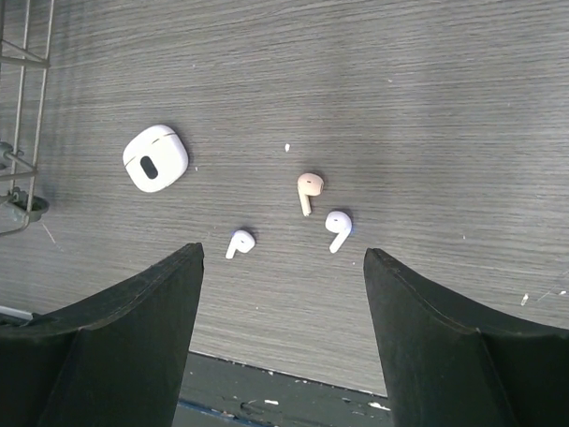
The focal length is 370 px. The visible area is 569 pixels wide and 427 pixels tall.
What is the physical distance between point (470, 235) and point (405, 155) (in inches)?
2.58

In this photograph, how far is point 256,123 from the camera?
0.27m

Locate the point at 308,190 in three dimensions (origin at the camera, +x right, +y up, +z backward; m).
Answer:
(0.017, 0.016, -0.253)

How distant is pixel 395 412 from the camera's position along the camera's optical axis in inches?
4.16

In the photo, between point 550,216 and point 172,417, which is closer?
point 172,417

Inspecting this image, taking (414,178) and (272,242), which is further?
(272,242)

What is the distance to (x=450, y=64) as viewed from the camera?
0.21m

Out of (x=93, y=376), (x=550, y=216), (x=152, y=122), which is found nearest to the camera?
(x=93, y=376)

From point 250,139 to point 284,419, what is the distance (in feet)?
0.79

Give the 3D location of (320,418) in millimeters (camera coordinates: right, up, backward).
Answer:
(30, -172, -306)

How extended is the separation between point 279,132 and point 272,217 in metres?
0.06

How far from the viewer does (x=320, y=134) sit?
0.25 meters

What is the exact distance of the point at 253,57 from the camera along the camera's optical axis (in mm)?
257

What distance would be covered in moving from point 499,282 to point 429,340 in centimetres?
18.6

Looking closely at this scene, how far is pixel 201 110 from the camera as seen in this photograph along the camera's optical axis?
0.28 m

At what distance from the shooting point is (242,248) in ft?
0.93

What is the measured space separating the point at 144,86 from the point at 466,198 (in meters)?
0.26

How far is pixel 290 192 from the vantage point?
27.0 cm

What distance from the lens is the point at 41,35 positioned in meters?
0.32

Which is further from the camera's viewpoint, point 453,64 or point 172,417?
point 453,64

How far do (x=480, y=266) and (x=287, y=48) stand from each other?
193mm

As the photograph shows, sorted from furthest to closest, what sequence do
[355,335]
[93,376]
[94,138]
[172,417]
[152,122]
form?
[94,138] > [152,122] > [355,335] > [172,417] > [93,376]

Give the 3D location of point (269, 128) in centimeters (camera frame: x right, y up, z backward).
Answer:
(-1.1, 6.1, -26.5)
